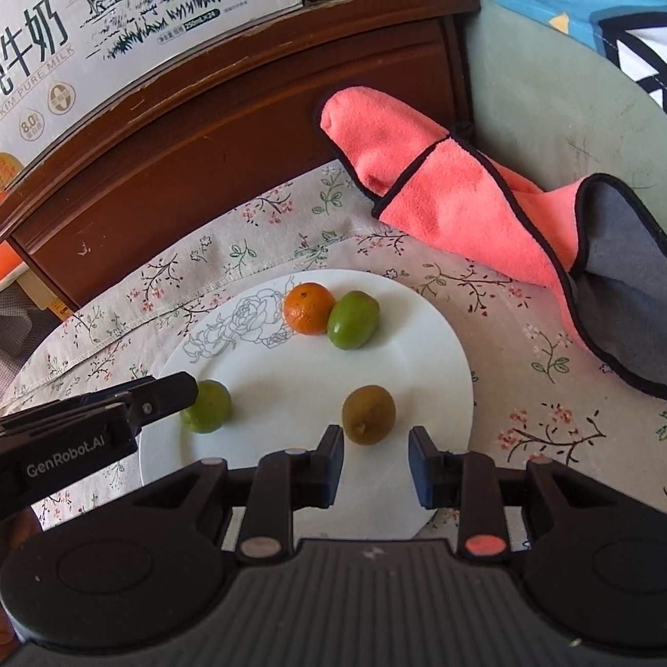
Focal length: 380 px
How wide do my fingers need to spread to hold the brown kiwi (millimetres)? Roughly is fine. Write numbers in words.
twenty-five millimetres
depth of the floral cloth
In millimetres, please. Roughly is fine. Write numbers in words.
one hundred ninety millimetres
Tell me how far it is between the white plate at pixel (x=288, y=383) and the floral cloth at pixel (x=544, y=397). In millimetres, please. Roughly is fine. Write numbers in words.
one hundred forty-eight millimetres
